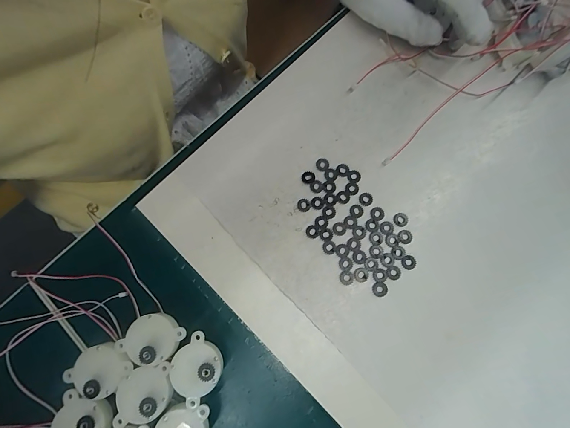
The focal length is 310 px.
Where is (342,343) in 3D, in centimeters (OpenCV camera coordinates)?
(4.1, 9.3, 22.2)

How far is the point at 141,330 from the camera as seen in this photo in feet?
0.669

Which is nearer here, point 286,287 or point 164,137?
point 286,287

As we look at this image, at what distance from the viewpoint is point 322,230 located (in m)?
0.238

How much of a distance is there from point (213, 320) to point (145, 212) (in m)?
0.100

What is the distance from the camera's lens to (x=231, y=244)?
0.779 ft

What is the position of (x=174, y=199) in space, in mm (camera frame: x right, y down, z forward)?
(-88, -12, 246)

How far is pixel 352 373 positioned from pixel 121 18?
284 millimetres

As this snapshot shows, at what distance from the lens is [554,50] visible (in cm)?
23.7

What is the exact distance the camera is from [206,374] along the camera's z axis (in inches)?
7.54

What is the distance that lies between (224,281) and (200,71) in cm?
18.2

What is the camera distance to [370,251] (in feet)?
0.766

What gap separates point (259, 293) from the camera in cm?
23.0

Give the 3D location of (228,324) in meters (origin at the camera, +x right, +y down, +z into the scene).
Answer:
(-0.042, 0.081, 0.227)

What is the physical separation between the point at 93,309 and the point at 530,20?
399mm

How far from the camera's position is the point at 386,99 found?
0.256 metres

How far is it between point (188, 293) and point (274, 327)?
69 mm

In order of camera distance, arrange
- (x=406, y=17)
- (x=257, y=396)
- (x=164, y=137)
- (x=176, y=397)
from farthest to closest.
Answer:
(x=164, y=137)
(x=406, y=17)
(x=257, y=396)
(x=176, y=397)

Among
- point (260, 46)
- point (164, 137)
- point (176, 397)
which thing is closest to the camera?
point (176, 397)

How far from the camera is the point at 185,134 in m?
0.319

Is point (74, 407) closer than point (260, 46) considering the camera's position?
Yes

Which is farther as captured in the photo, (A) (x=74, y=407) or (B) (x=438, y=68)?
(B) (x=438, y=68)

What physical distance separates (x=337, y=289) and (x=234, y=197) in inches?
4.20
